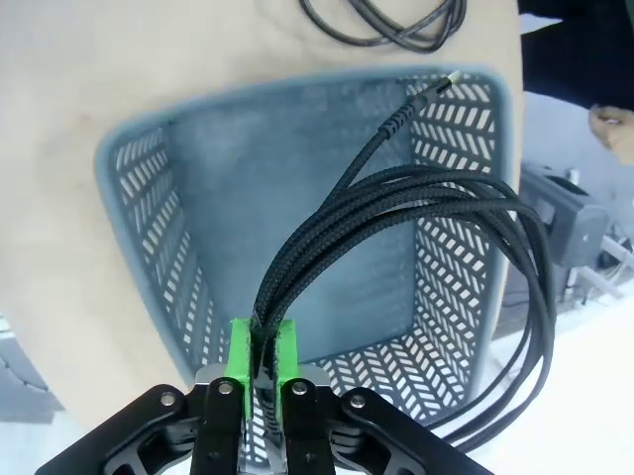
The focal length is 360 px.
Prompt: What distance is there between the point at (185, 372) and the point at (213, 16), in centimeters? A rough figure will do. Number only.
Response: 26

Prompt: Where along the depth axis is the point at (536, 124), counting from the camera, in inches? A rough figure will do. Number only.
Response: 50

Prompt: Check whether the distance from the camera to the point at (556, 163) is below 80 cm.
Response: nope

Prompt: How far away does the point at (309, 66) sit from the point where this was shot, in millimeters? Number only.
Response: 261

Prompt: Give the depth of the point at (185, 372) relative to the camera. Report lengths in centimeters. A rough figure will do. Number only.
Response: 21

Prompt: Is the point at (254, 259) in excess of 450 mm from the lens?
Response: nope

